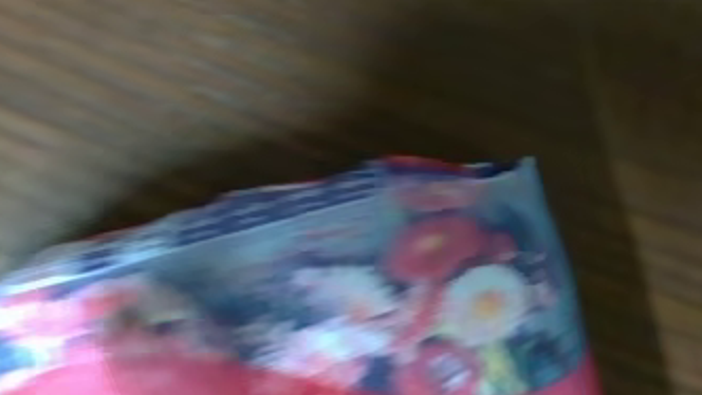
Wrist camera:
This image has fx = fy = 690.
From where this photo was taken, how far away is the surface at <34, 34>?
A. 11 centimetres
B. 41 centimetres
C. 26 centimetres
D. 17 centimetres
D
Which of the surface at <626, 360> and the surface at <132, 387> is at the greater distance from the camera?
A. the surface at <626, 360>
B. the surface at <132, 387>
A
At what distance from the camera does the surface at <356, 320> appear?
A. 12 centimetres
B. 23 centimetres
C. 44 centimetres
A
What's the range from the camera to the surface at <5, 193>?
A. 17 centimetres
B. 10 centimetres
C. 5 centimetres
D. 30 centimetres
A
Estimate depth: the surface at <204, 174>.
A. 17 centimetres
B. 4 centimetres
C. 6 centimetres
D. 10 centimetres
A
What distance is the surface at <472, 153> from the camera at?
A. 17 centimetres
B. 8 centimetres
A
